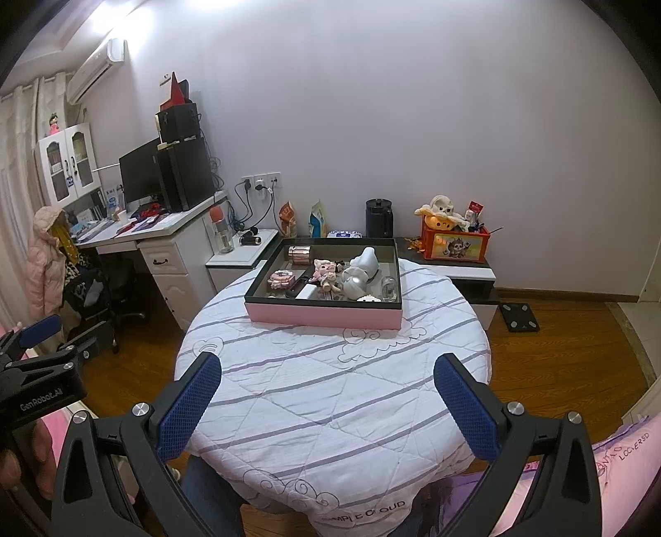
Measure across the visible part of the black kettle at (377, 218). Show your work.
Physical span ≈ 14.0 cm
Edge pixels: (365, 218), (393, 218)
Span in the image = 393 − 365 = 28 px
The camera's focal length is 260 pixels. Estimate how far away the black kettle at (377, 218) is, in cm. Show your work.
Depth = focal length × physical span / span in the image = 260 × 14.0 / 28 = 130.0 cm
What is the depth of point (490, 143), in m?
0.96
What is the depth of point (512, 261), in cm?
129.0
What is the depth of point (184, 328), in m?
1.44
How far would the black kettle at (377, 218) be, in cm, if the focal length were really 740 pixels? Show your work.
Depth = focal length × physical span / span in the image = 740 × 14.0 / 28 = 370.0 cm
